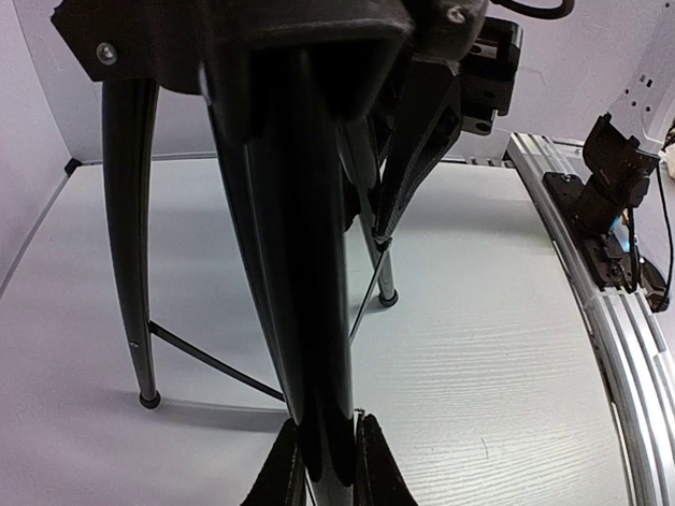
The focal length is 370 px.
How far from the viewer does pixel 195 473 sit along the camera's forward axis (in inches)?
9.62

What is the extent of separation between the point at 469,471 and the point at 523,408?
79 millimetres

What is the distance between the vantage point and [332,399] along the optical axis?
7.4 centimetres

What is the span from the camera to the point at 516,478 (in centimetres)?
24.5

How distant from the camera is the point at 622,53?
391 mm

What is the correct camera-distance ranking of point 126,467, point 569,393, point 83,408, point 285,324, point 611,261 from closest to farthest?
1. point 285,324
2. point 126,467
3. point 83,408
4. point 569,393
5. point 611,261

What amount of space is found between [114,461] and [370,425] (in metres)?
0.286

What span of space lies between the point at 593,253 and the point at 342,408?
0.436m

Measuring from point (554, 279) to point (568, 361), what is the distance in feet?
0.339

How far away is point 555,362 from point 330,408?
333 mm

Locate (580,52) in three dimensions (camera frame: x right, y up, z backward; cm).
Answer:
(36.3, 29.4, -40.2)

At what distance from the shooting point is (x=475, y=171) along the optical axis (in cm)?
49.3

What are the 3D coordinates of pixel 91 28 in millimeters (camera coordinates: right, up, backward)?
(-49, 45, -52)

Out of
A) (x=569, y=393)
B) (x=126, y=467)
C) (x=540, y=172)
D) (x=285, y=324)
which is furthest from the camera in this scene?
(x=540, y=172)

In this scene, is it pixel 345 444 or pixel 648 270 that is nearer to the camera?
pixel 345 444

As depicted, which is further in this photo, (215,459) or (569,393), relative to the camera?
(569,393)

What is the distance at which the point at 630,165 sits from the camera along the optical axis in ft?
0.959

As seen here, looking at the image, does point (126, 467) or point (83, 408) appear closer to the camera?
point (126, 467)

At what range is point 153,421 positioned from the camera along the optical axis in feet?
0.878

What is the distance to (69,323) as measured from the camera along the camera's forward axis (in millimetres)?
319

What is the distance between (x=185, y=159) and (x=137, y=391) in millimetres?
345

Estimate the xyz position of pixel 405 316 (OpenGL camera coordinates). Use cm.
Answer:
(6.6, -6.1, -34.7)

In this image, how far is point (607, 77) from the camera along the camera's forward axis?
0.427 metres
